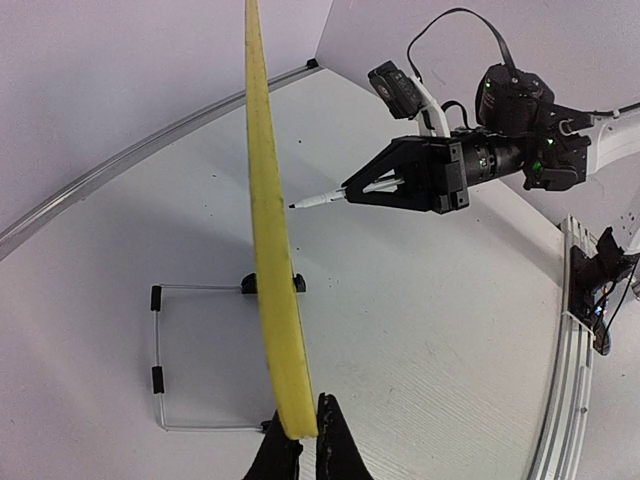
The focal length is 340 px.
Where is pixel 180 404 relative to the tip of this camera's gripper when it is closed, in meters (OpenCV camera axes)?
(-0.128, 0.115, 0.194)

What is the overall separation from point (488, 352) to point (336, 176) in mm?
352

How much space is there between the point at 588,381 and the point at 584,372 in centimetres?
1.9

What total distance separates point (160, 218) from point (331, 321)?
248 mm

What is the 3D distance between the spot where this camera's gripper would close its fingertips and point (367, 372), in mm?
290

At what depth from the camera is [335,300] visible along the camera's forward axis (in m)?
0.403

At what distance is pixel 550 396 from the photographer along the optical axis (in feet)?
1.268

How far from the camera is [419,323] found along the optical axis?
41.3 centimetres

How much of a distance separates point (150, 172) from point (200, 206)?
0.099m

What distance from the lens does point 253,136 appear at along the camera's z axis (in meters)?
0.073

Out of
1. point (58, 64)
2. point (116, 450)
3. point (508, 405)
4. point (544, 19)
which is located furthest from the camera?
point (544, 19)

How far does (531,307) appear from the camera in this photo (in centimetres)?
48.2

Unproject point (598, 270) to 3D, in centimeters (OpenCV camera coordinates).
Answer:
(54.7, 7.0, 48.7)

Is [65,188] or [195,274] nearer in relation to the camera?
[195,274]

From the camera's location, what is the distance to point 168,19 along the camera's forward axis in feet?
1.284

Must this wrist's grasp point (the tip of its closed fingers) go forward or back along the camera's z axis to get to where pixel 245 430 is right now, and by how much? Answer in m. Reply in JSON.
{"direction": "forward", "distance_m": 0.196}

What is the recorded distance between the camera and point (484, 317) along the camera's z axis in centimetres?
44.5

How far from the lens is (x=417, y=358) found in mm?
382

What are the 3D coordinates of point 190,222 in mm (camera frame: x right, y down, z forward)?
(-154, -15, 415)

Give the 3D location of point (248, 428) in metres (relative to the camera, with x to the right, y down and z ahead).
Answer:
(-0.061, 0.189, 0.291)

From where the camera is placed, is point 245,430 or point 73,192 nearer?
point 245,430

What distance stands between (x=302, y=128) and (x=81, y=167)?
0.378 m

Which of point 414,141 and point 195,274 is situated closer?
point 414,141

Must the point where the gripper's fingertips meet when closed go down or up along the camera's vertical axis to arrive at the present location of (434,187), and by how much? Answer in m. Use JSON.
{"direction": "up", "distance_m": 0.095}

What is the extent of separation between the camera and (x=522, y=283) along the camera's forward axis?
50.9cm

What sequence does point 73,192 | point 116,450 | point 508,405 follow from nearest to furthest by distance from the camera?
point 116,450 → point 508,405 → point 73,192

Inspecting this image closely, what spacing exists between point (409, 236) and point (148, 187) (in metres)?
0.384
